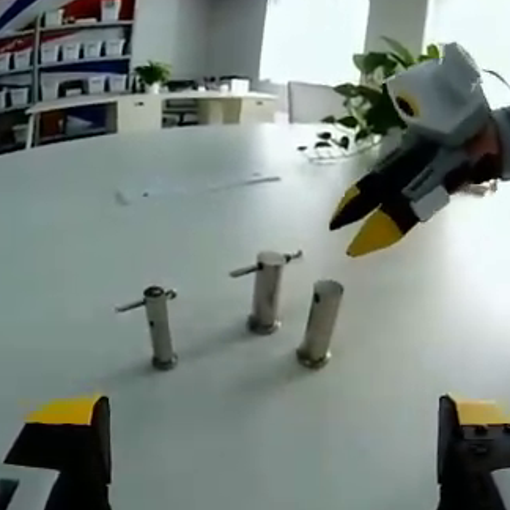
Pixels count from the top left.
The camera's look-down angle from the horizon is 30 deg.
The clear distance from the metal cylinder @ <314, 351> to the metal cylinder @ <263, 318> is 2.9 centimetres.
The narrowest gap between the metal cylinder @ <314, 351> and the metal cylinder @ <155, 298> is 8.5 centimetres.
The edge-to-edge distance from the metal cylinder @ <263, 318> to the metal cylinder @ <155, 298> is 6.4 centimetres.
